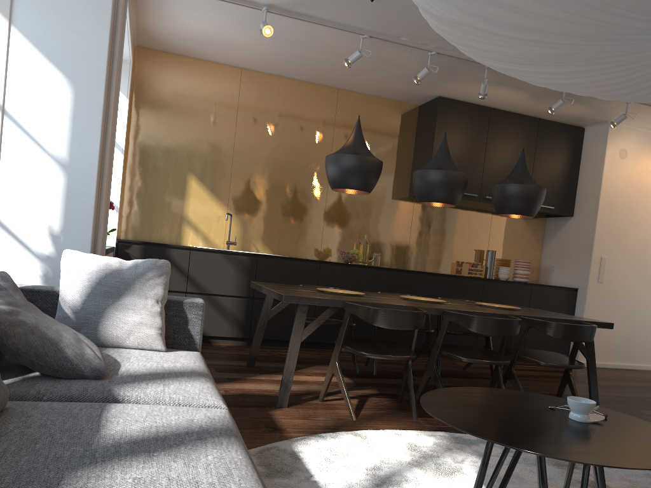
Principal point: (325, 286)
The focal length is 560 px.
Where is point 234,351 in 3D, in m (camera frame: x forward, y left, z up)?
(5.02, 0.81, -0.58)

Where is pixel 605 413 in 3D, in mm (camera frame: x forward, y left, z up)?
(1982, -987, -451)

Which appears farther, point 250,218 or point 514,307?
point 250,218

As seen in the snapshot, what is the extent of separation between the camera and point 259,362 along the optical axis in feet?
15.3

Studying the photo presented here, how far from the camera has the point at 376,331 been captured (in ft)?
15.6

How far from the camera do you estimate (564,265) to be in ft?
22.3

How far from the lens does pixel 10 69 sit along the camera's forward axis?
9.00 ft

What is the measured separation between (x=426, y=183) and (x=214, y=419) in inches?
113

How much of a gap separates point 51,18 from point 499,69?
7.59 feet

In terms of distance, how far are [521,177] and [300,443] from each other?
110 inches

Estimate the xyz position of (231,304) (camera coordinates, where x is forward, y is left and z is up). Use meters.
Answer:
(5.31, 0.89, -0.17)

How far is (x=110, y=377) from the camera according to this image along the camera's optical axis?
193cm

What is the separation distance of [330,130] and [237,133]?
104 centimetres

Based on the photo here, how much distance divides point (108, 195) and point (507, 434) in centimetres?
307

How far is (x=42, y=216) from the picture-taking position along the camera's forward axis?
9.32 feet

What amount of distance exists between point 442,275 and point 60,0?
169 inches

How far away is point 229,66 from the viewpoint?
581cm

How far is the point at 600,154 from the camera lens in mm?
6396

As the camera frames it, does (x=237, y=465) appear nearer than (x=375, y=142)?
Yes

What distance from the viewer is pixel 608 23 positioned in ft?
3.65

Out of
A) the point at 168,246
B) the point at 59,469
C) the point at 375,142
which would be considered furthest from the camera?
the point at 375,142

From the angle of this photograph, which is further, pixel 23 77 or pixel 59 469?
pixel 23 77

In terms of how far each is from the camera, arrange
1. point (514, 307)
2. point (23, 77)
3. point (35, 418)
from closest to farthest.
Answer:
1. point (35, 418)
2. point (23, 77)
3. point (514, 307)
